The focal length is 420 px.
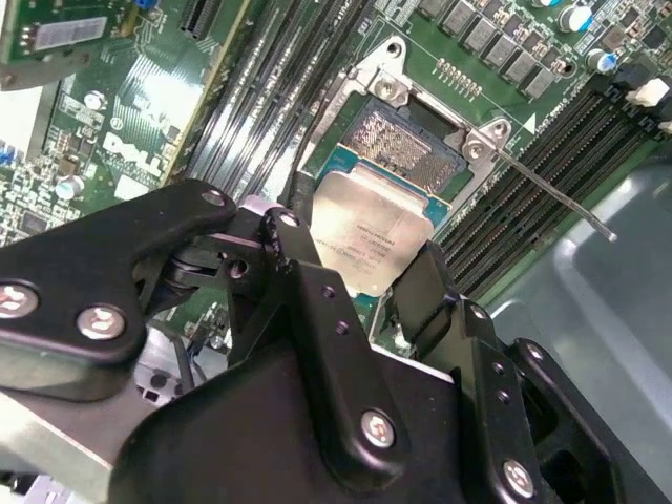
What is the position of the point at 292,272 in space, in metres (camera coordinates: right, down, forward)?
(-0.009, 0.005, 0.089)

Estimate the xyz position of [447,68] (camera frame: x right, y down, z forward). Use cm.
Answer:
(4.5, -7.2, 16.5)

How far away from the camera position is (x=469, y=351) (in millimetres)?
98

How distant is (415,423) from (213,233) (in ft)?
0.20

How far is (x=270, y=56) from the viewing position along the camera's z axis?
0.16 meters

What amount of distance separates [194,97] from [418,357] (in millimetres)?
137

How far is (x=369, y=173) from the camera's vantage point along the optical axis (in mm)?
137

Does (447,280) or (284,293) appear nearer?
(284,293)

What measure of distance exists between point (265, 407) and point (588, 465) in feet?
0.24

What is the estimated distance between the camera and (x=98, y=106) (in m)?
0.17

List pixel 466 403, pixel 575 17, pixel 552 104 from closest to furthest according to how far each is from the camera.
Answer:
pixel 466 403 → pixel 575 17 → pixel 552 104

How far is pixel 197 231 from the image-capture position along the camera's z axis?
94 mm

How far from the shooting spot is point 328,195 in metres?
0.14

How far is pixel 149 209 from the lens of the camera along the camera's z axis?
89 millimetres

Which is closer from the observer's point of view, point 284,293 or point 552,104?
point 284,293

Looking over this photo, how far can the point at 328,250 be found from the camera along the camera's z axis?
14.8cm

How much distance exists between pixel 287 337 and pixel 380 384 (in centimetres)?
2.2

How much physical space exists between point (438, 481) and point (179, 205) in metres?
0.08

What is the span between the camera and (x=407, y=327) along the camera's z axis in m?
0.14

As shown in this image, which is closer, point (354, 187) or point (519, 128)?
point (354, 187)

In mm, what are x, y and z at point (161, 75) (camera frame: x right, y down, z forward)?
(-71, -72, 169)

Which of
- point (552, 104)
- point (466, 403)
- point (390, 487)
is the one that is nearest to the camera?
point (390, 487)

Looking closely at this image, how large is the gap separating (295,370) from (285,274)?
25 millimetres
